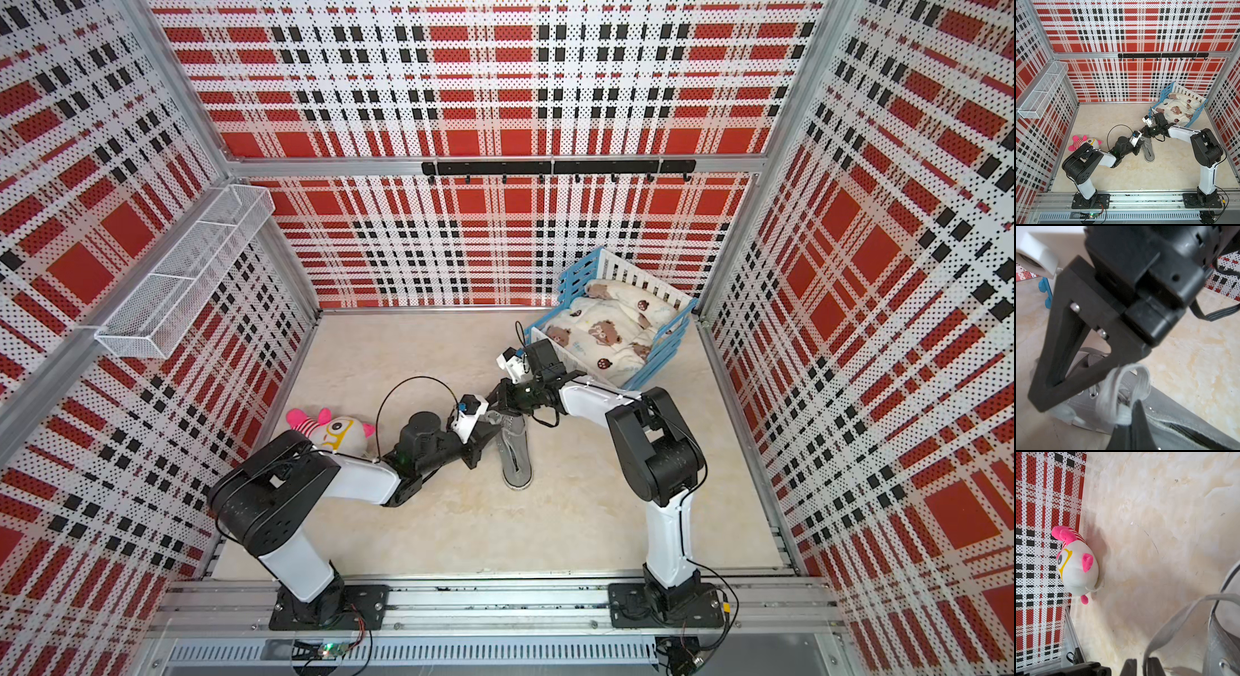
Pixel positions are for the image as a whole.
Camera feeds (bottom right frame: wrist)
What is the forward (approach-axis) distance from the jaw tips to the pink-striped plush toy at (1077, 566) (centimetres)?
24.5
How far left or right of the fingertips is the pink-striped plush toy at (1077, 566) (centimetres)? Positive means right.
-13.7
